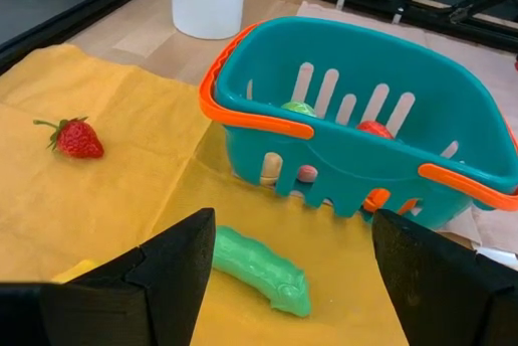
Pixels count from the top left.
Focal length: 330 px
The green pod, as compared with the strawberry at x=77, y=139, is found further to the right in the image.
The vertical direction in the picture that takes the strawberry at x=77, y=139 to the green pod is down.
